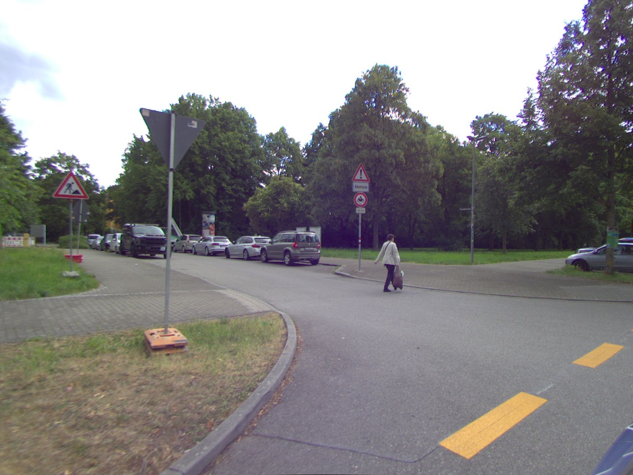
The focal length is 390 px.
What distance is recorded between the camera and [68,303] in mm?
7335

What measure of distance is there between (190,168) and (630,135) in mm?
44180

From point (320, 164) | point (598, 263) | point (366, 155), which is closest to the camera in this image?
point (598, 263)

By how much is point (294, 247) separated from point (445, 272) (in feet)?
23.4

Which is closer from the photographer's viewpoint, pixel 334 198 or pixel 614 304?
pixel 614 304

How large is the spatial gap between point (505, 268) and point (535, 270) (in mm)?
1178

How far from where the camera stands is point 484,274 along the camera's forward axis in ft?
48.9

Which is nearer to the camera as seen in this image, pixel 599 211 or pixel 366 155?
pixel 366 155

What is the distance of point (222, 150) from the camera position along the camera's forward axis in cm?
4856

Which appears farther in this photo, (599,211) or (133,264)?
(599,211)

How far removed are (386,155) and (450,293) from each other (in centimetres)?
2117

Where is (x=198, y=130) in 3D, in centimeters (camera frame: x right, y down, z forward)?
(-161, -141, 540)

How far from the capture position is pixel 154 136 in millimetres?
5128

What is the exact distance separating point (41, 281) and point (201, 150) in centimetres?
4276

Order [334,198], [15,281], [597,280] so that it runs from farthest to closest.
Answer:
1. [334,198]
2. [597,280]
3. [15,281]

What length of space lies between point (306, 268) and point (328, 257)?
6229mm

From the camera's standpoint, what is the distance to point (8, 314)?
6.30 metres

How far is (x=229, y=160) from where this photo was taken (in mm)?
49358

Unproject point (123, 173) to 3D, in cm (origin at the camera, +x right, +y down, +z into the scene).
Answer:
(-3054, -974, 6255)

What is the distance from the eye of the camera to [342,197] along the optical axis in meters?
33.5

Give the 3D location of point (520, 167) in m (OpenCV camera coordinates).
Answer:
(8.55, -2.82, 16.24)

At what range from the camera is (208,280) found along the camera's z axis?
11999mm

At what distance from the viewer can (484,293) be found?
1109cm
